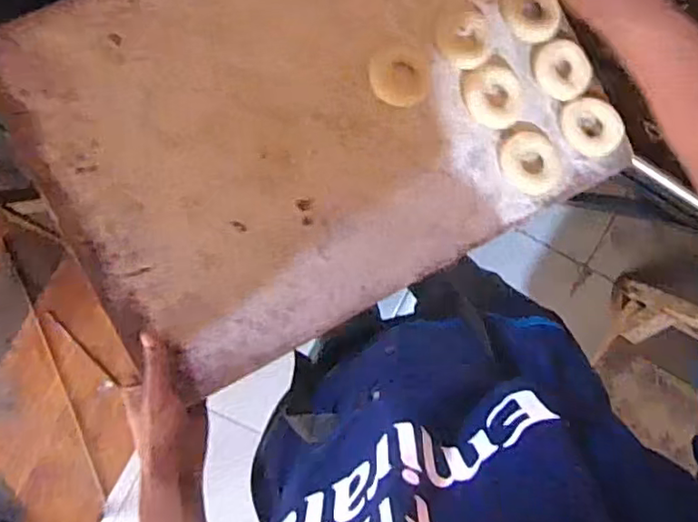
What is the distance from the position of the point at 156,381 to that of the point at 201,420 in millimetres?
61

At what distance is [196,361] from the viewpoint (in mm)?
629

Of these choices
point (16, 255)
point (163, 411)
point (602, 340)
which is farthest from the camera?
point (602, 340)

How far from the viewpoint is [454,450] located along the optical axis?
417 millimetres

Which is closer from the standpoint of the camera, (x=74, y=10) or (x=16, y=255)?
(x=74, y=10)

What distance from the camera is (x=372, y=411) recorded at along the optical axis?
1.624ft

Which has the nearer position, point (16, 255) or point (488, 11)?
point (488, 11)

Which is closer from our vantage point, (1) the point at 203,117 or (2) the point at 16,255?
(1) the point at 203,117

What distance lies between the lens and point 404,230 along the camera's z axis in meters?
0.650

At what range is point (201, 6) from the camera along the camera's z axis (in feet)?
2.056

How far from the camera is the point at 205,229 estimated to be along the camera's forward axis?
2.069 feet

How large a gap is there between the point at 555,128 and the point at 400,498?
1.565 ft

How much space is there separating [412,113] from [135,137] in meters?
0.290

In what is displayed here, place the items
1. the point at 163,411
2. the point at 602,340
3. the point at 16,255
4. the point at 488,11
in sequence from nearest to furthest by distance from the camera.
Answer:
the point at 163,411, the point at 488,11, the point at 16,255, the point at 602,340

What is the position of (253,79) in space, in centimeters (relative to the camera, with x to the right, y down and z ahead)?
(-10.2, -19.7, 63.8)

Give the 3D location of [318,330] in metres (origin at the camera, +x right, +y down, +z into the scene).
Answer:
(-0.031, 0.071, 0.645)

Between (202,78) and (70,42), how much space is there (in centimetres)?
13.1

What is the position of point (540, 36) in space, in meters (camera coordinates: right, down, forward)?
(0.223, -0.261, 0.662)

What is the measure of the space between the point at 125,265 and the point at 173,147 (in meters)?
0.128

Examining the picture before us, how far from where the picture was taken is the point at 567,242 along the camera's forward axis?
5.343ft

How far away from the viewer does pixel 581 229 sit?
1.601 metres

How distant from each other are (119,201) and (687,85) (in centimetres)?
53.2

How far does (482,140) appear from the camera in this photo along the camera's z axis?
2.146ft
